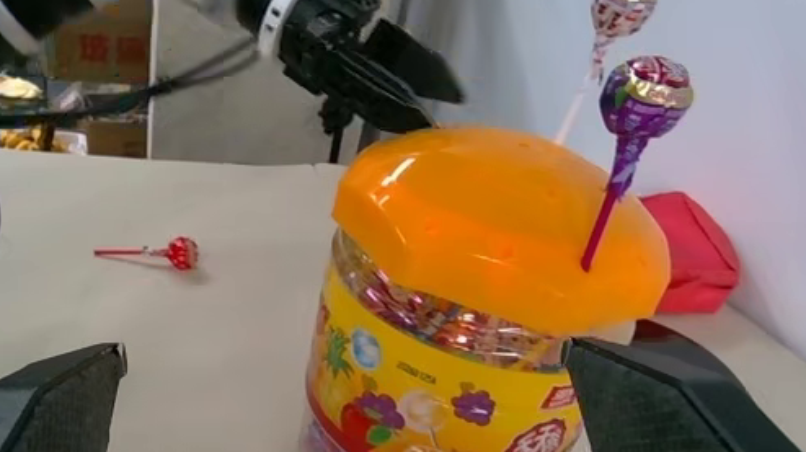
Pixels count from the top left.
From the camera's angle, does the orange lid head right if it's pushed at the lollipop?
Yes.

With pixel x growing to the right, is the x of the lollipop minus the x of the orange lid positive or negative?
Positive.

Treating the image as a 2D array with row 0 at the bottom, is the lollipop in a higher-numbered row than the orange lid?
Yes.

